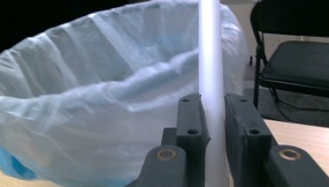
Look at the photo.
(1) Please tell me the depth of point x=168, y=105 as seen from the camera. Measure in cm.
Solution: About 15.0 centimetres.
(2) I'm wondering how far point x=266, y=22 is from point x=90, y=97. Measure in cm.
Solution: About 93.5 centimetres.
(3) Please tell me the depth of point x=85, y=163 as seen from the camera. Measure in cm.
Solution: About 17.1 centimetres.
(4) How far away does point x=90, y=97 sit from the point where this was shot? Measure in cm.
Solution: About 14.7 centimetres.
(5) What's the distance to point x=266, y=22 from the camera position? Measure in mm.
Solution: About 930 millimetres.
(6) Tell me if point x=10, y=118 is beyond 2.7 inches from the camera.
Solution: Yes.
